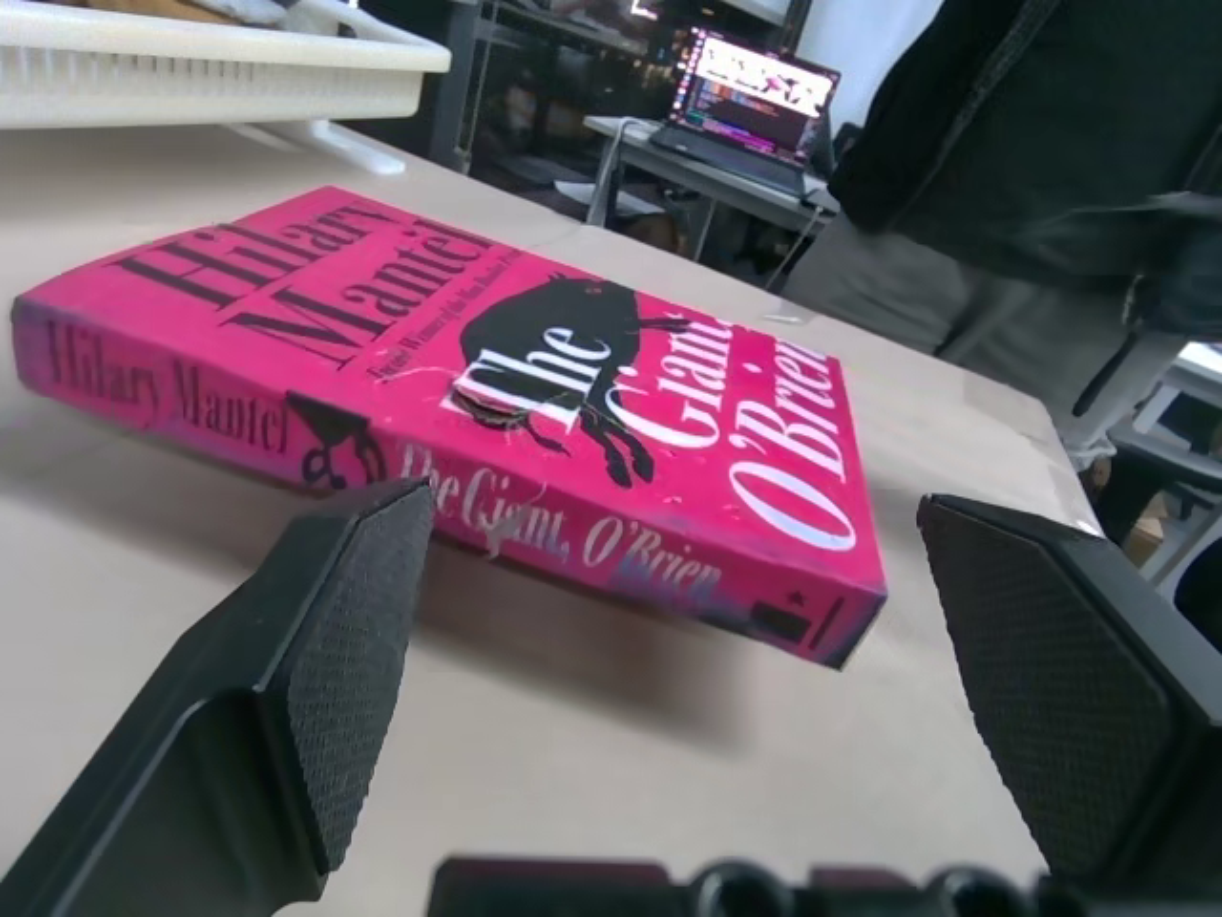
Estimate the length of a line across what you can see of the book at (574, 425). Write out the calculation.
True size: about 23.1 cm
Opposite edges: (99, 260), (874, 530)
Size in the image = sqrt((874 - 99)^2 + (530 - 260)^2) = 821 px
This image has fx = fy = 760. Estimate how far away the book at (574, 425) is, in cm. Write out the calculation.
Distance from the camera = focal length * true size / size in the image = 760 * 23.1 / 821 = 21.4 cm
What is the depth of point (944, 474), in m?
0.403
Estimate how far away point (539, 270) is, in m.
0.302
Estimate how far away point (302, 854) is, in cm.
6.7
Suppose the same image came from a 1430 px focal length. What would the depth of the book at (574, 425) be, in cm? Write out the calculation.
Distance from the camera = focal length * true size / size in the image = 1430 * 23.1 / 821 = 40.2 cm
